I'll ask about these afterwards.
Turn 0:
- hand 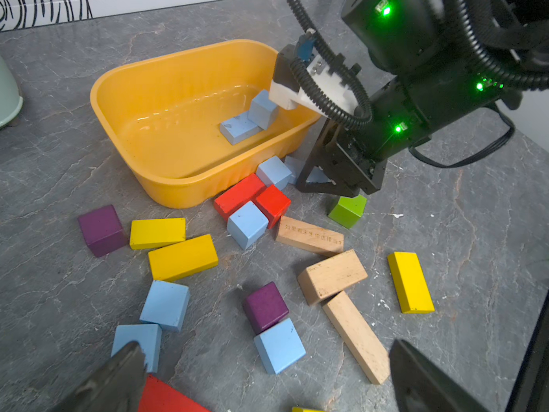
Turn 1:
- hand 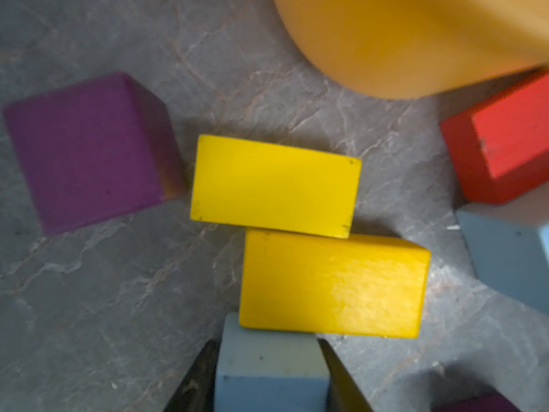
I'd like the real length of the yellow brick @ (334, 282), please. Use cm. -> It's about 5.9 cm long.
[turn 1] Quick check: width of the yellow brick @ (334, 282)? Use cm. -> About 2.9 cm.
